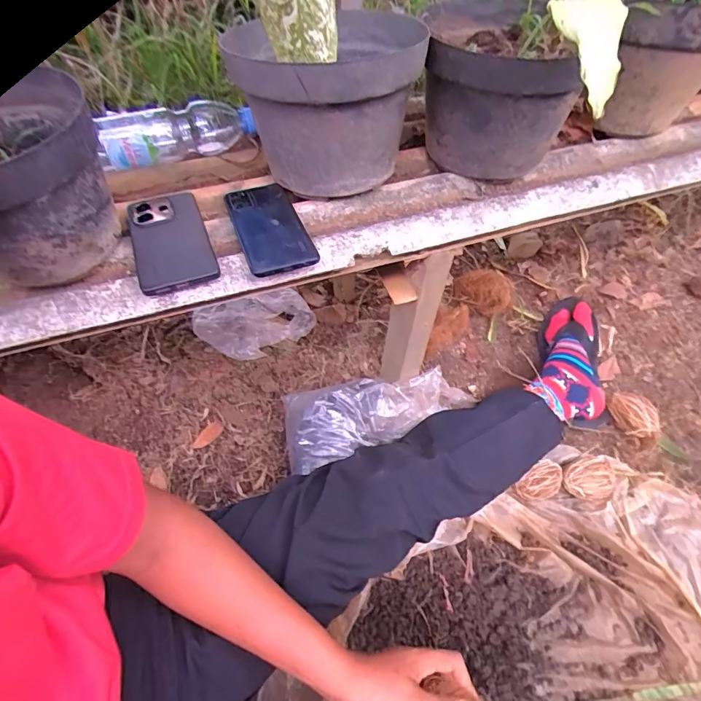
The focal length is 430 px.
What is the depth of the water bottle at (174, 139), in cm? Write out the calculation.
Edges: (99, 145), (254, 120)
True span ≈ 22.7 cm
Apparent span = sqrt((254 - 99)^2 + (145 - 120)^2) = 157 px
Distance from the camera = focal length * true span / apparent span = 430 * 22.7 / 157 = 62.2 cm
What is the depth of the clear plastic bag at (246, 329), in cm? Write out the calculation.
Edges: (200, 340), (312, 312)
True span ≈ 25.8 cm
Apparent span = sqrt((312 - 200)^2 + (340 - 312)^2) = 115 px
Distance from the camera = focal length * true span / apparent span = 430 * 25.8 / 115 = 96.5 cm
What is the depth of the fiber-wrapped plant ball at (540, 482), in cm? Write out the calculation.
Edges: (513, 486), (561, 486)
True span ≈ 8.3 cm
Apparent span = 561 - 513 = 48 px
Distance from the camera = focal length * true span / apparent span = 430 * 8.3 / 48 = 74.4 cm
